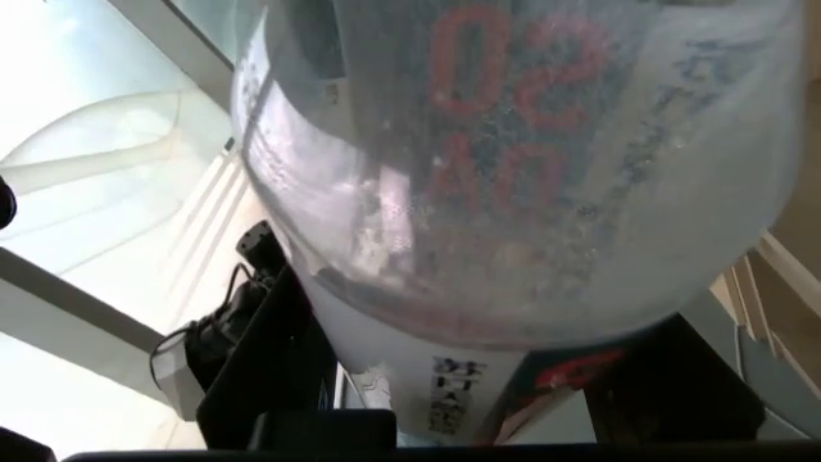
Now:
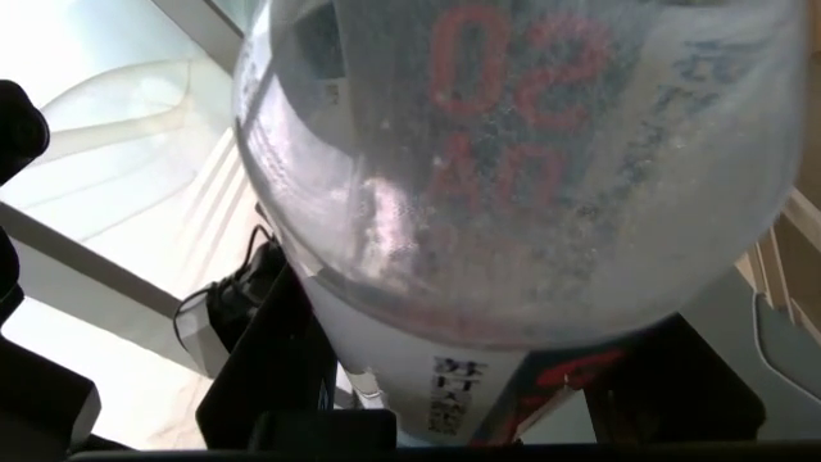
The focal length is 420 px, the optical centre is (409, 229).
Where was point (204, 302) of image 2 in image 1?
[182, 342]
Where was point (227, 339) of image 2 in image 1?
[205, 379]
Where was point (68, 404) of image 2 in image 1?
out of view
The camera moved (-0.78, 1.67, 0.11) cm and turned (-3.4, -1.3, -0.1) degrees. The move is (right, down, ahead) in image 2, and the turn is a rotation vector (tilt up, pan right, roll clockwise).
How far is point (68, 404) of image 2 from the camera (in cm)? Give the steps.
Same point in image 1: out of view, so can't triangulate
Depth ~ 19.8 cm
